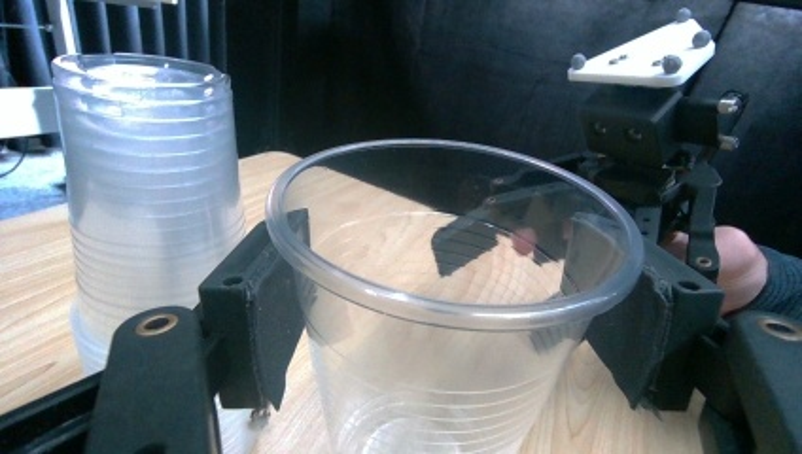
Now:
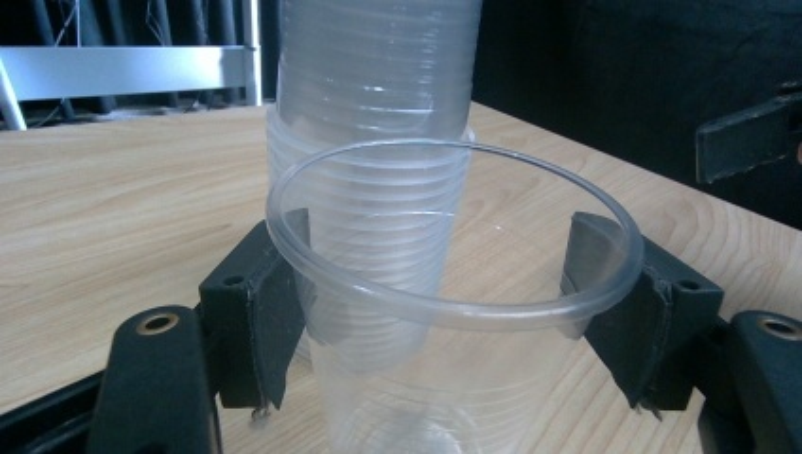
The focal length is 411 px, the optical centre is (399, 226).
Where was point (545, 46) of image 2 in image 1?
[387, 84]
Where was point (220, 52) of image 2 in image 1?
[32, 93]
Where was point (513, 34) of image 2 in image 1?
[358, 73]
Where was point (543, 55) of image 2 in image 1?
[387, 92]
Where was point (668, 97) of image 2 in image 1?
[492, 127]
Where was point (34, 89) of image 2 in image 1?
out of view
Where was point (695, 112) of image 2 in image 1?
[512, 139]
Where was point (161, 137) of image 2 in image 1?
out of view
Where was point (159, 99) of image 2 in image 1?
out of view
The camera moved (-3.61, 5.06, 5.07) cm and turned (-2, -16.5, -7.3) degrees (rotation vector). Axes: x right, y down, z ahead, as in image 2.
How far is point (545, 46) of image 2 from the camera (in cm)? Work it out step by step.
Match in image 1: (387, 84)
Lens distortion: small
Without the rotation = (387, 84) rotated by (2, 16.5, 7.3) degrees = (529, 69)
Disparity in y = 69 - 46 = 23 px
Pixels from centre = 69 - 226 = -157 px
Depth = (focal length * move down - pixels from centre * move ahead) / disparity = (411 * 5.06 - (-157) * 5.07) / 23 = (2079.66 - (-795.99)) / 23 = 2875.65 / 23 = 125.0 cm
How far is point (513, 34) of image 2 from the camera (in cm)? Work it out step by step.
Match in image 1: (358, 73)
Lens distortion: small
Without the rotation = (358, 73) rotated by (2, 16.5, 7.3) degrees = (499, 57)
Disparity in y = 57 - 34 = 23 px
Pixels from centre = 57 - 226 = -169 px
Depth = (focal length * move down - pixels from centre * move ahead) / disparity = (411 * 5.06 - (-169) * 5.07) / 23 = (2079.66 - (-856.83)) / 23 = 2936.49 / 23 = 127.7 cm
